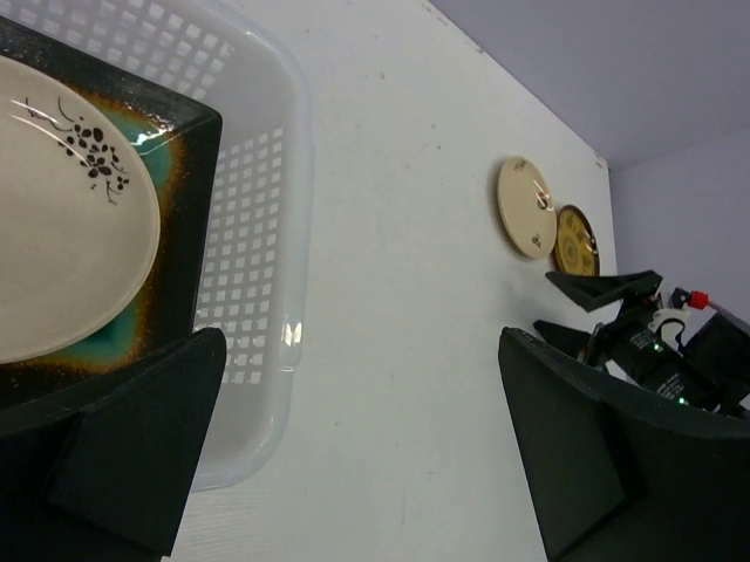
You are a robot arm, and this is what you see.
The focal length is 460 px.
**As a diptych made by cutting this image in two, which panel shows the part of the teal plate near (172, 129), left or right?**
left

**In a left-right mirrored copy of this photo, which side shows the teal plate near (172, 129), left or right?**
right

**If an object sitting exactly at the photo's centre swapped places with the plastic bin near (193, 47), which way would the plastic bin near (193, 47) move, left or right?**
right

